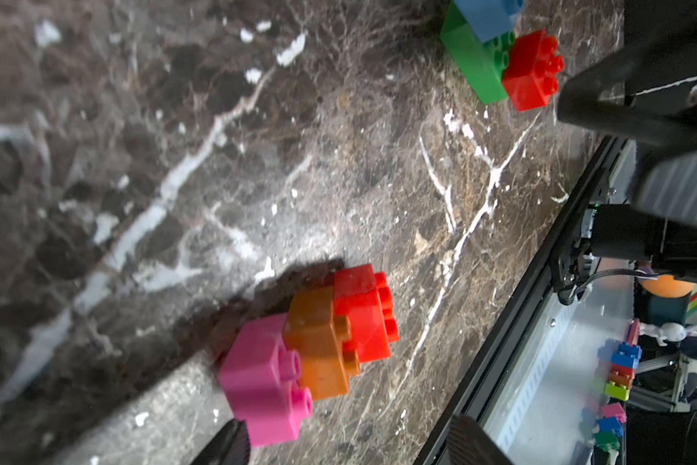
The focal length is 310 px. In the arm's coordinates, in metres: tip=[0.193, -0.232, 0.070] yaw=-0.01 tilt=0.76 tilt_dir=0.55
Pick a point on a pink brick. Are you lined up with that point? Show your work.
Pink brick: pixel (261, 383)
Where the gripper would land if it went straight down: (306, 398)
Error right in the image ≈ -0.016 m
Error up in the image ≈ 0.010 m
Image right, in the arm's axes = (cos(yaw), sin(yaw)) = (cos(-0.01), sin(-0.01)) = (1.000, -0.010)
Image up, in the arm's axes = (-sin(yaw), cos(yaw)) = (0.010, 1.000)
Move = error right * image right + error up * image up = -0.016 * (1.000, -0.010) + 0.010 * (0.010, 1.000) = (-0.016, 0.010) m
Goal = tip + move = (0.193, -0.232) + (-0.016, 0.010) = (0.177, -0.222) m
Length of the move = sqrt((-0.016)^2 + 0.010^2) = 0.019 m
Lined up (within 0.02 m)? 0.019 < 0.02, so yes
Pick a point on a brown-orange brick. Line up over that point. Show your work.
Brown-orange brick: pixel (316, 342)
Where the gripper would land if it went straight down: (306, 398)
Error right in the image ≈ 0.007 m
Error up in the image ≈ 0.018 m
Image right, in the arm's axes = (cos(yaw), sin(yaw)) = (cos(-0.01), sin(-0.01)) = (1.000, -0.010)
Image up, in the arm's axes = (-sin(yaw), cos(yaw)) = (0.010, 1.000)
Move = error right * image right + error up * image up = 0.007 * (1.000, -0.010) + 0.018 * (0.010, 1.000) = (0.007, 0.018) m
Goal = tip + move = (0.193, -0.232) + (0.007, 0.018) = (0.200, -0.214) m
Length of the move = sqrt(0.007^2 + 0.018^2) = 0.019 m
Lined up before the move (within 0.02 m)? 0.019 < 0.02, so yes
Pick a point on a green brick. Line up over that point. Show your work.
Green brick: pixel (474, 61)
Where the gripper would land if it went straight down: (306, 398)
Error right in the image ≈ 0.138 m
Error up in the image ≈ 0.157 m
Image right, in the arm's axes = (cos(yaw), sin(yaw)) = (cos(-0.01), sin(-0.01)) = (1.000, -0.010)
Image up, in the arm's axes = (-sin(yaw), cos(yaw)) = (0.010, 1.000)
Move = error right * image right + error up * image up = 0.138 * (1.000, -0.010) + 0.157 * (0.010, 1.000) = (0.140, 0.156) m
Goal = tip + move = (0.193, -0.232) + (0.140, 0.156) = (0.333, -0.076) m
Length of the move = sqrt(0.140^2 + 0.156^2) = 0.210 m
Lined up before the move (within 0.02 m)? 0.210 >= 0.02, so no
